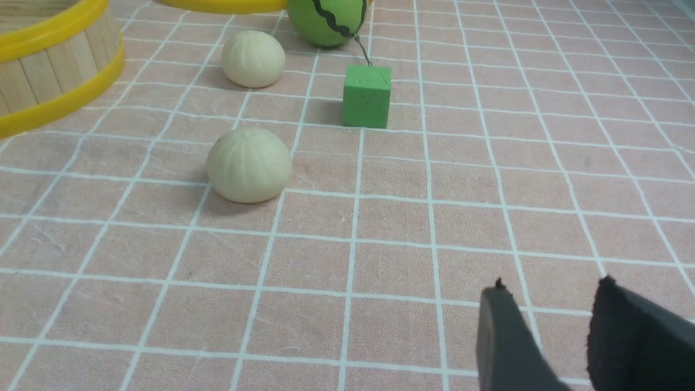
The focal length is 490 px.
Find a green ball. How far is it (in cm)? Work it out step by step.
Position in the image: (327, 20)
Opposite edges: (292, 23), (362, 23)
Size in pixels = 362 - 292 = 70 px
True size: about 6.7 cm
Depth = focal length * true size / size in pixels = 490 * 6.7 / 70 = 46.9 cm
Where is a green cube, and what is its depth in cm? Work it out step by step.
Position in the image: (367, 79)
Opposite edges: (364, 126), (368, 66)
Size in pixels = sqrt((368 - 364)^2 + (126 - 66)^2) = 60 px
True size: about 4.9 cm
Depth = focal length * true size / size in pixels = 490 * 4.9 / 60 = 40.0 cm
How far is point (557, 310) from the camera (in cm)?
27.2
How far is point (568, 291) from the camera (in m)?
0.283
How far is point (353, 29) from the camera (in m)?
0.467
